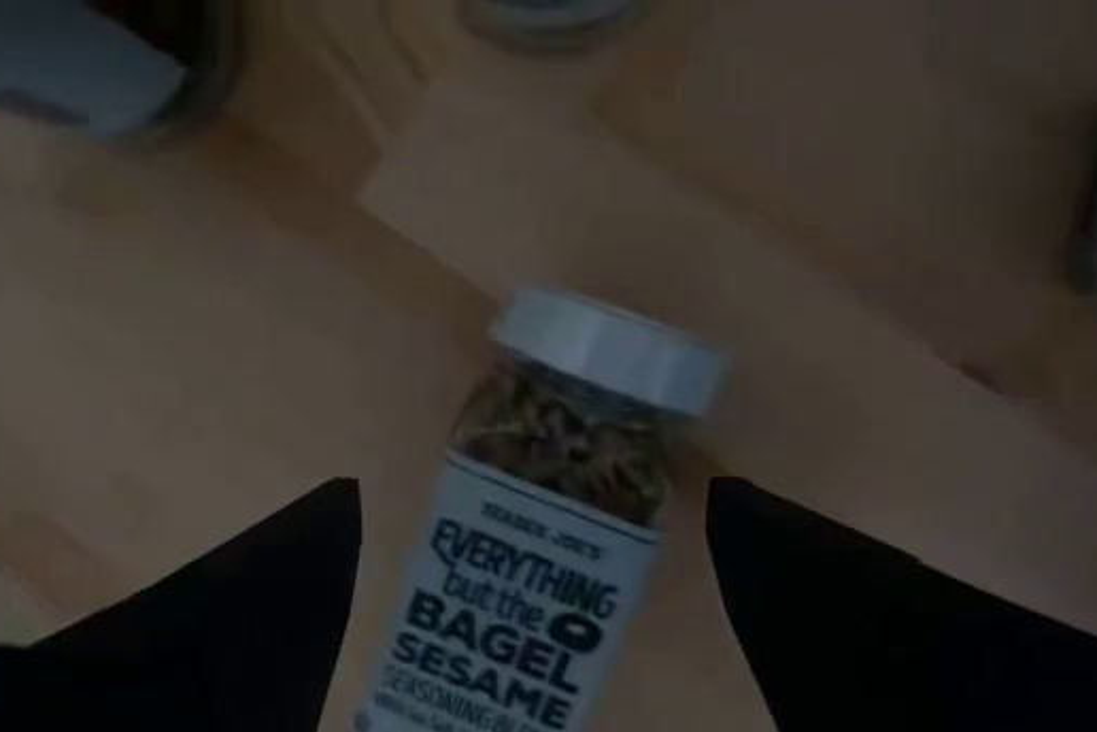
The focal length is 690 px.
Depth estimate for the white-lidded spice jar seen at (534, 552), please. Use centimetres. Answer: 12.5 cm
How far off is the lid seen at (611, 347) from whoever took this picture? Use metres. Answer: 0.118 m
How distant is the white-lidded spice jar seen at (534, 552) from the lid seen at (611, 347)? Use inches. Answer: 1.6 in
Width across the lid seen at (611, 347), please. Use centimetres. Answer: 1.3 cm
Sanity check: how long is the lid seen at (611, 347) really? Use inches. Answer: 1.6 in
